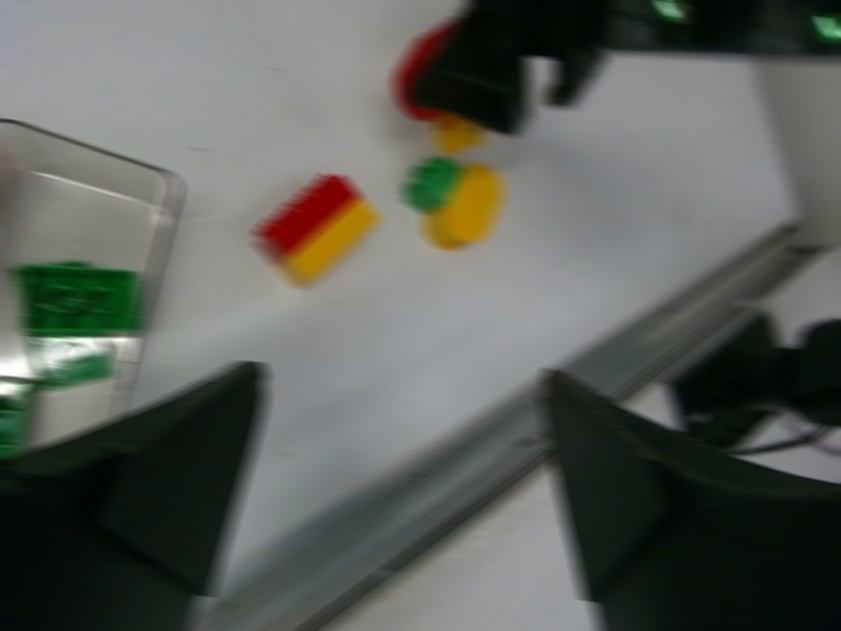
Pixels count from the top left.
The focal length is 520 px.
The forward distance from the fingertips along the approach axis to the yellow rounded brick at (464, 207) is 0.21 m.
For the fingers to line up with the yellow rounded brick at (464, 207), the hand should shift 0.04 m to the right.
